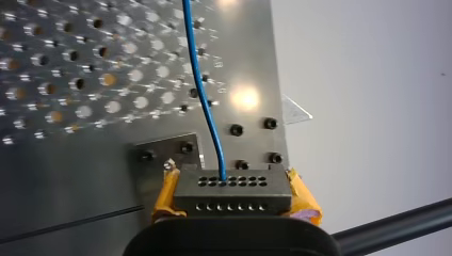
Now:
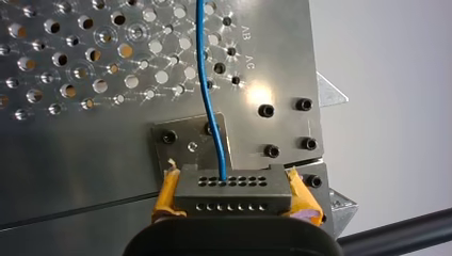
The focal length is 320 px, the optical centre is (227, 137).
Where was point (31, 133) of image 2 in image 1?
[19, 156]
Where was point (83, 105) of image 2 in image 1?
[68, 129]
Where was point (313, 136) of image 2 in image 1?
[279, 151]
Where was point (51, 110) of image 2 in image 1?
[38, 135]
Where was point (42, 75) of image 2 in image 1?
[30, 103]
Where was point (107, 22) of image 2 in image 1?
[91, 55]
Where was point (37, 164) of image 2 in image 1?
[25, 184]
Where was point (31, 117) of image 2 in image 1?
[19, 142]
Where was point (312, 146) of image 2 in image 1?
[278, 160]
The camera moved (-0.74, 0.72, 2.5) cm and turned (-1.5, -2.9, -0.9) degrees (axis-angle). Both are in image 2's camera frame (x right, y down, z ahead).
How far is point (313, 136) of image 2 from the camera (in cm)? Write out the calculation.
In image 1: (279, 151)
Lens distortion: small
Corrected for the turn = (279, 151) rotated by (1.5, 2.9, 0.9) degrees = (296, 144)
Disparity in x = 296 - 313 = -17 px
Pixels from centre = 296 - 227 = 69 px
Depth = (focal length * move right - pixels from centre * move ahead) / disparity = (320 * (-0.74) - 69 * 2.5) / (-17) = (-236.8 - 172.5) / (-17) = -409.3 / (-17) = 24.1 cm
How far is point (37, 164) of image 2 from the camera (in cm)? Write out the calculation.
In image 1: (25, 184)
Lens distortion: small
Corrected for the turn = (25, 184) rotated by (1.5, 2.9, 0.9) degrees = (47, 171)
Disparity in x = 47 - 37 = 10 px
Pixels from centre = 47 - 227 = -180 px
Depth = (focal length * move right - pixels from centre * move ahead) / disparity = (320 * (-0.74) - (-180) * 2.5) / 10 = (-236.8 - (-450)) / 10 = 213.2 / 10 = 21.3 cm
